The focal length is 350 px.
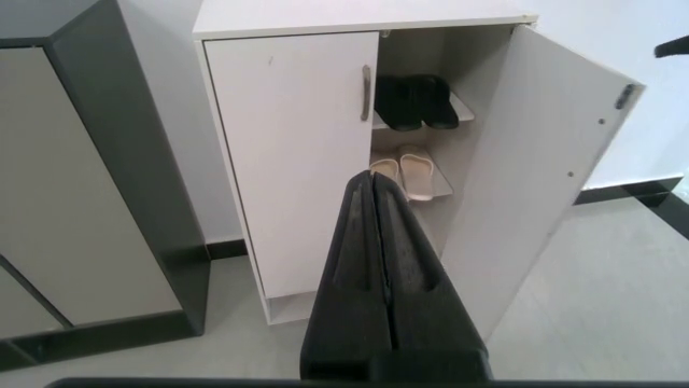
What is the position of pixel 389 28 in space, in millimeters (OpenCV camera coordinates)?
(64, -232, 477)

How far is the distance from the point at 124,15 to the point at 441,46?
635 millimetres

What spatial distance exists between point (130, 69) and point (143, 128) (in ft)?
0.350

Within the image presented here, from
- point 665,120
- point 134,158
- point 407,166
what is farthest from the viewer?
point 665,120

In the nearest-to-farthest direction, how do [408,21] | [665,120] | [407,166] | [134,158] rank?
[408,21]
[134,158]
[407,166]
[665,120]

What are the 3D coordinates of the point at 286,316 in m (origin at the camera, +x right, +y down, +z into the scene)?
(-0.144, 0.303, 0.914)

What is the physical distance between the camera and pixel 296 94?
1.688 feet

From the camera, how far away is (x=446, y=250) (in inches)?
34.32

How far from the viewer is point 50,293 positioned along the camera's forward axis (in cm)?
67.5

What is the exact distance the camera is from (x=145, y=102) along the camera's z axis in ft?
2.271

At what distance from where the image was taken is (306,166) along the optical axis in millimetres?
603

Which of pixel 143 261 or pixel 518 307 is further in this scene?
pixel 518 307

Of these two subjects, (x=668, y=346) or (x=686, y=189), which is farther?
(x=686, y=189)

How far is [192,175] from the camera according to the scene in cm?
87.1

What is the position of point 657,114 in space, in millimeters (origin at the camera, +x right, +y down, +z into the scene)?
(980, -263, 1083)

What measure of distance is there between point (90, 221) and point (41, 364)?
0.504 meters

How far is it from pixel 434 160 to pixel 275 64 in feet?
1.713

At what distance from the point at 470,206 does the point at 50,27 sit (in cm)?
74.1

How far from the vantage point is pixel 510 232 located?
62.7 cm

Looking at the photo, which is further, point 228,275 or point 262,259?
point 228,275

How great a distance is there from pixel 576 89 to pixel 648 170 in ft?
3.763

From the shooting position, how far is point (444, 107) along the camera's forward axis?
0.671 metres

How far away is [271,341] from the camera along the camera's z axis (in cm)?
88.3
